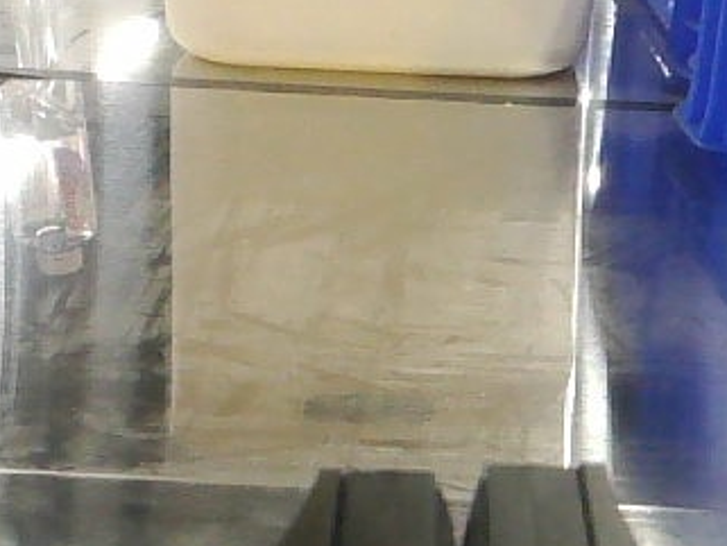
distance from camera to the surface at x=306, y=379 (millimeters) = 299
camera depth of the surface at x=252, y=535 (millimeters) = 218
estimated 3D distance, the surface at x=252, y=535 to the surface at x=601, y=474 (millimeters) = 124
